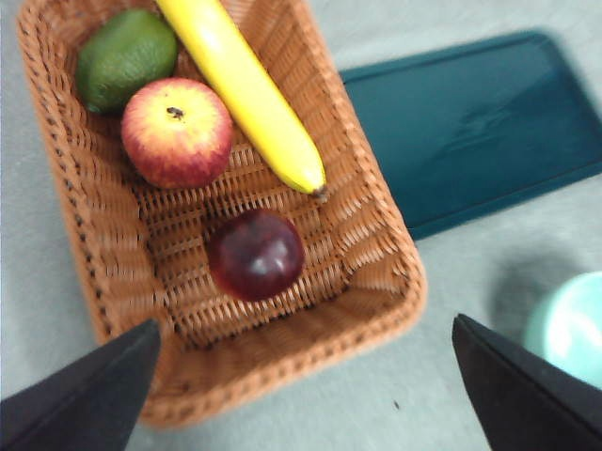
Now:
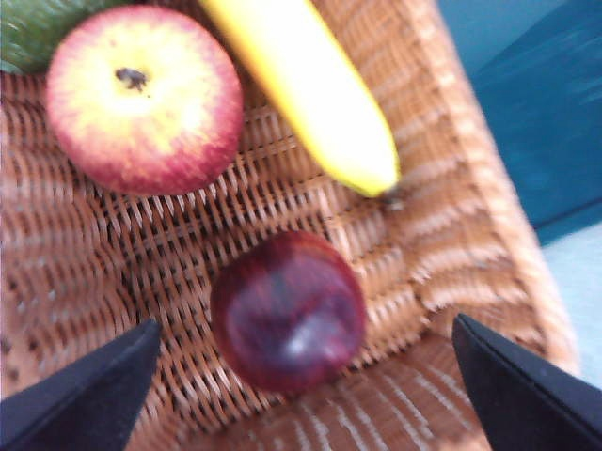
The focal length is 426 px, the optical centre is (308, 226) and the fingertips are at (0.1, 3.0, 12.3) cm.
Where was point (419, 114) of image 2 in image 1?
[336, 146]
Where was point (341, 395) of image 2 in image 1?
[289, 322]
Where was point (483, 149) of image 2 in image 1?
[370, 164]
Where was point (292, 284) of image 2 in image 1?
[260, 225]
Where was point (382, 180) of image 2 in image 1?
[314, 182]
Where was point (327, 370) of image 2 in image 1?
[279, 279]
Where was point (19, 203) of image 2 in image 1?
[95, 185]
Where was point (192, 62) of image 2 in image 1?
[208, 106]
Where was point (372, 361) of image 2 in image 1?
[310, 305]
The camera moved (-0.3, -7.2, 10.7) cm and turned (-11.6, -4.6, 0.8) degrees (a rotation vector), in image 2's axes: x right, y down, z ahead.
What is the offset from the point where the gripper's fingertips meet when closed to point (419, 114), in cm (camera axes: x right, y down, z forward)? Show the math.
In image 1: (336, 146)
Lens distortion: small
With the camera's turn undone = (336, 146) rotated by (11.6, 4.6, -0.8) degrees = (372, 50)
Shift in y = 50 - 114 = -64 px
Pixels from centre = 50 - 226 = -176 px
Depth = (focal length * move down - pixels from centre * move ahead) / shift = (426 * (-7.2) - (-176) * 10.7) / (-64) = (-3067.2 - (-1883.2)) / (-64) = -1184 / (-64) = 18.5 cm
Right of the camera = (x - centre x) * depth / focal length = (419 - 308) * 18.5 / 426 = 4.8 cm
Down from the camera = (y - centre y) * depth / focal length = (114 - 226) * 18.5 / 426 = -4.9 cm
From the fingertips = (right, down, depth) - fingertips = (4.8, -4.9, 18.5) - (0.1, 3.0, 12.3) = (4.7, -7.9, 6.2) cm
Between the fingers? no
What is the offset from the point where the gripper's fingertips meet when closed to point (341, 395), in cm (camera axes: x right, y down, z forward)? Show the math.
In image 1: (289, 322)
Lens distortion: small
With the camera's turn undone = (289, 322) rotated by (11.6, 4.6, -0.8) degrees = (324, 234)
Shift in y = 234 - 395 = -161 px
Pixels from centre = 234 - 226 = 8 px
Depth = (focal length * move down - pixels from centre * move ahead) / shift = (426 * (-7.2) - 8 * 10.7) / (-161) = (-3067.2 - 85.6) / (-161) = -3152.8 / (-161) = 19.6 cm
Right of the camera = (x - centre x) * depth / focal length = (341 - 308) * 19.6 / 426 = 1.5 cm
Down from the camera = (y - centre y) * depth / focal length = (395 - 226) * 19.6 / 426 = 7.8 cm
From the fingertips = (right, down, depth) - fingertips = (1.5, 7.8, 19.6) - (0.1, 3.0, 12.3) = (1.4, 4.8, 7.3) cm
Between the fingers? no
